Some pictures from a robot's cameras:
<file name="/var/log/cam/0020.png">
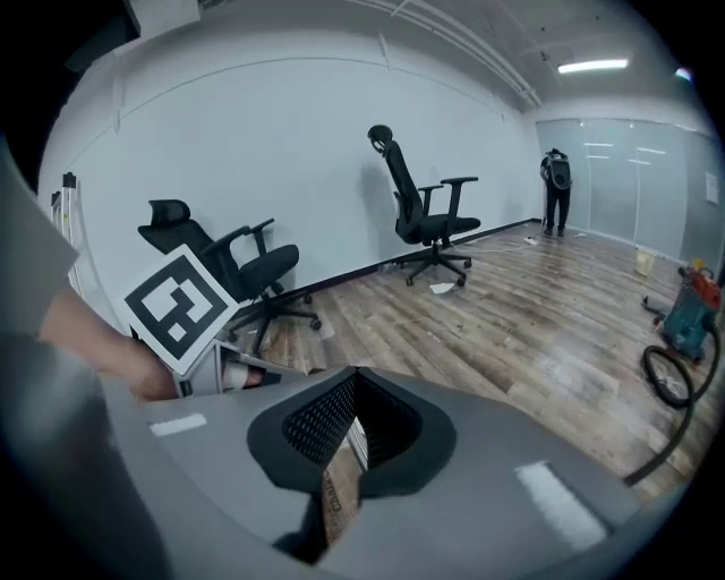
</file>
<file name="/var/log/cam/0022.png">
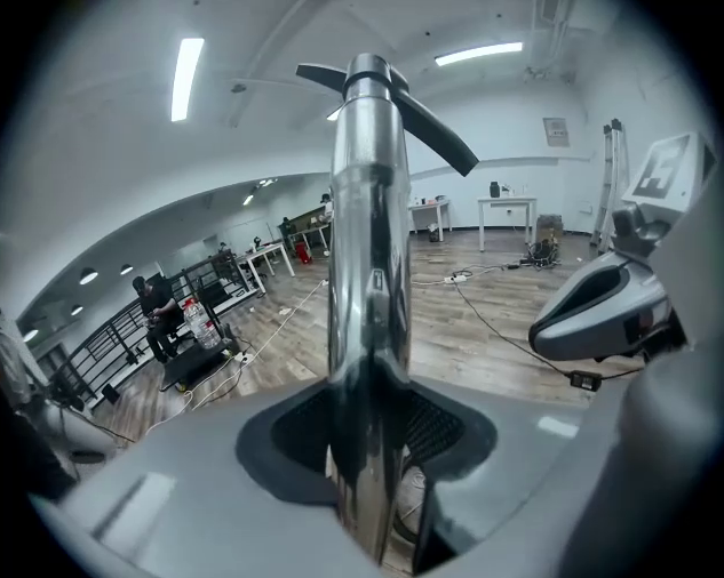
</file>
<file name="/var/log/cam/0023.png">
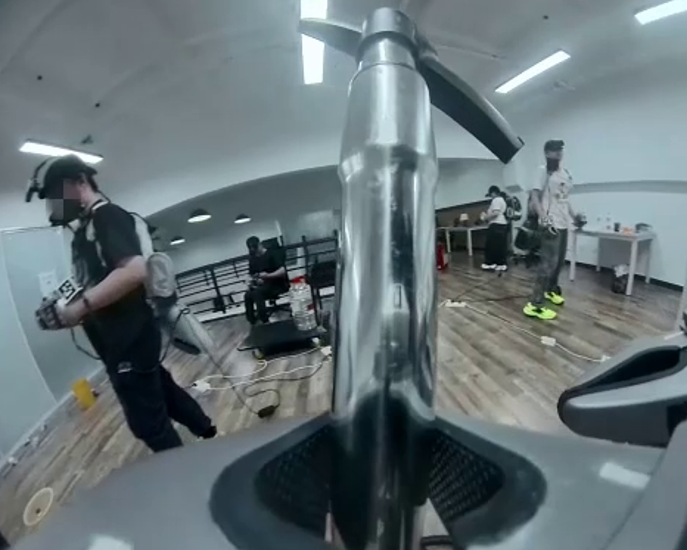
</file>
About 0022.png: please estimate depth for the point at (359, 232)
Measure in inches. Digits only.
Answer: 3.2
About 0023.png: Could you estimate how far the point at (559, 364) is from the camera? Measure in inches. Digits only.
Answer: 39.6
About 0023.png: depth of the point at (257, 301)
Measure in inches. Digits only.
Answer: 110.6
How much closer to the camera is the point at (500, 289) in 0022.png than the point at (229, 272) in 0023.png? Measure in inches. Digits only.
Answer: 104.8
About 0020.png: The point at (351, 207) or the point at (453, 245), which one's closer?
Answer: point at (351, 207)
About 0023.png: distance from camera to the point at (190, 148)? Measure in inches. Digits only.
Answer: 124.2
